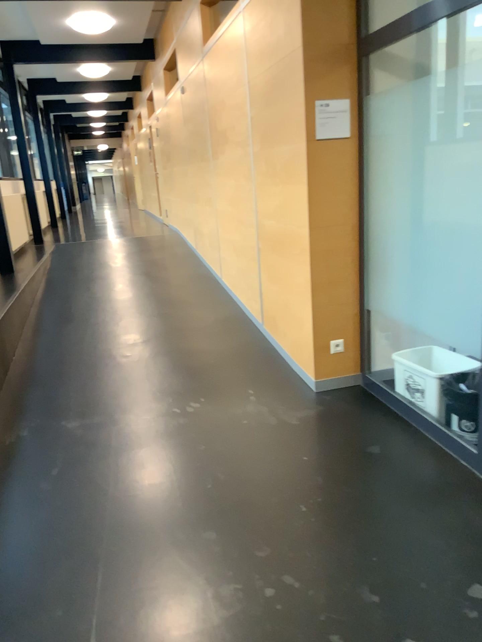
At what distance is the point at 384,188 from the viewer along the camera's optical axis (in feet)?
10.2

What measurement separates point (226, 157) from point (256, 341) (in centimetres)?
181

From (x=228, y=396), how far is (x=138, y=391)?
628 mm

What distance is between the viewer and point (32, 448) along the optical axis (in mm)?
2969

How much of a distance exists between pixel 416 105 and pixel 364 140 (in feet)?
1.15

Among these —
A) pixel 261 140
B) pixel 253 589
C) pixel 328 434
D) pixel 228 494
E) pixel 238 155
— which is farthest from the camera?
pixel 238 155

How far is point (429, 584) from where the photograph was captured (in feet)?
5.95

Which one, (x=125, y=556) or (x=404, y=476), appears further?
(x=404, y=476)

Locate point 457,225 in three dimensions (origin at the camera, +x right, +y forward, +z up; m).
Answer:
(0.97, 2.37, 0.39)

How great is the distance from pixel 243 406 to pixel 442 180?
1728mm

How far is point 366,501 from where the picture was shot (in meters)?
2.29

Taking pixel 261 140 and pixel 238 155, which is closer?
pixel 261 140

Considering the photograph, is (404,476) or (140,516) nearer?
(140,516)

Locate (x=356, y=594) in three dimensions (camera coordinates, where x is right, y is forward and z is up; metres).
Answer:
(0.39, 1.80, -0.95)

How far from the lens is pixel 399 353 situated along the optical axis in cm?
321

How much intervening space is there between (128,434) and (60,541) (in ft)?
2.93

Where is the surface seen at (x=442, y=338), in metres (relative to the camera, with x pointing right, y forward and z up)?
(0.97, 2.57, -0.12)

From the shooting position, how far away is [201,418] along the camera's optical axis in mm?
3170

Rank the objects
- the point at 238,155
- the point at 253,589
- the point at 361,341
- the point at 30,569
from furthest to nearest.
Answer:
the point at 238,155
the point at 361,341
the point at 30,569
the point at 253,589

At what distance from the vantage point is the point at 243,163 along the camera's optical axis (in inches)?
175

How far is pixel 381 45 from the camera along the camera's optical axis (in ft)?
9.08

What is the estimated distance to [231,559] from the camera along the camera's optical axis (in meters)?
2.00

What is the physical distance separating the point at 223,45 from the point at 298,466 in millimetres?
3756
